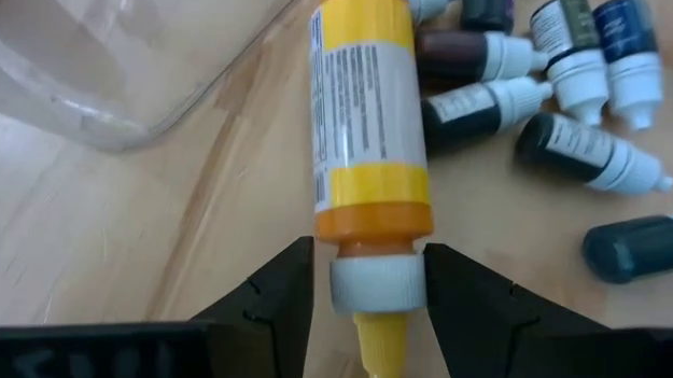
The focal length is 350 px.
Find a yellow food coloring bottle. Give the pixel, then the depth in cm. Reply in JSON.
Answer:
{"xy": [364, 114], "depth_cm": 9.5}

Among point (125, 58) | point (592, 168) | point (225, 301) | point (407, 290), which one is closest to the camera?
point (225, 301)

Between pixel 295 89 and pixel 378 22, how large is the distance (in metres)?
0.04

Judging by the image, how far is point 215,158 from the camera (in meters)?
0.13

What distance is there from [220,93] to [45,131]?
2.54 inches

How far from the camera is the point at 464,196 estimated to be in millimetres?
123

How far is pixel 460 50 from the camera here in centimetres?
11.8

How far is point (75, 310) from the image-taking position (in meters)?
0.11

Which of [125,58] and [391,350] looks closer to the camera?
[391,350]

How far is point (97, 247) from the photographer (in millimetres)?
118

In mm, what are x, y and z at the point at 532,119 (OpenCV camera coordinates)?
(68, -24, 120)

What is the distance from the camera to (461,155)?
127 mm

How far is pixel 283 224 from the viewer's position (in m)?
0.12

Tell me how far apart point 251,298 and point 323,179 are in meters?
0.04

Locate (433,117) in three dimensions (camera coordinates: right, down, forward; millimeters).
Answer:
(31, -23, 112)

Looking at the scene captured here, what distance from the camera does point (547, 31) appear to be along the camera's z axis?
0.407ft

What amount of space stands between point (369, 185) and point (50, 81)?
130mm

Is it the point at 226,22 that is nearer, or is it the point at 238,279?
the point at 238,279
